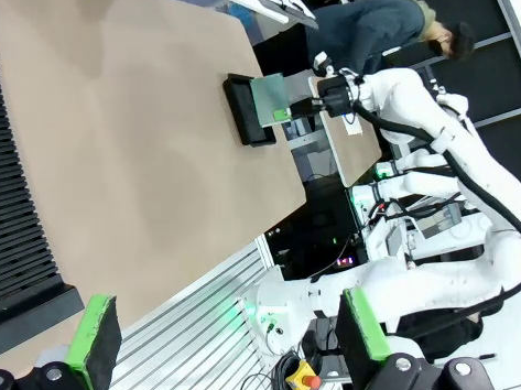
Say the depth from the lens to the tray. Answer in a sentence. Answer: From where the picture was taken, the tray is about 94.0 cm away.
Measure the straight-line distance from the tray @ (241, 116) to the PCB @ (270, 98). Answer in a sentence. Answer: The 3D distance between the tray and the PCB comes to 8.8 cm.
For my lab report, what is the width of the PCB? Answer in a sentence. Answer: The PCB is roughly 8.1 cm across.
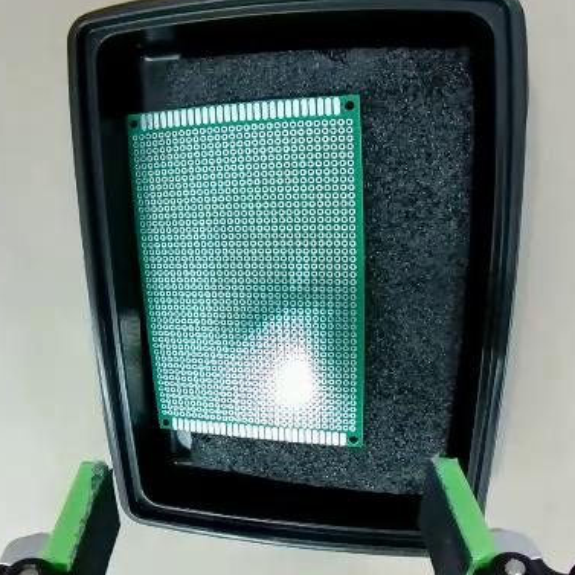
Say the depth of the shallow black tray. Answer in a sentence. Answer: From where the picture was taken, the shallow black tray is about 14.7 cm away.
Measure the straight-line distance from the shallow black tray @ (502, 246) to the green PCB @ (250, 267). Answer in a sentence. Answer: The 3D distance between the shallow black tray and the green PCB comes to 8.3 cm.
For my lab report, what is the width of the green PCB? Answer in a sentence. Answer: The green PCB is roughly 7.8 cm across.
